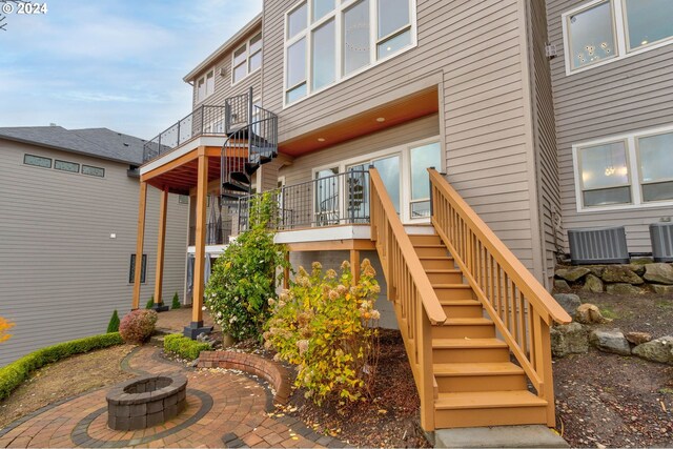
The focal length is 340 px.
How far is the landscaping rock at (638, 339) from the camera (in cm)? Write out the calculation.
Opposite edges: (625, 337), (652, 337)
Real size ~ 29.3 cm
Apparent size = 652 - 625 = 27 px
Distance from the camera = focal length * real size / apparent size = 340 * 29.3 / 27 = 369.0 cm
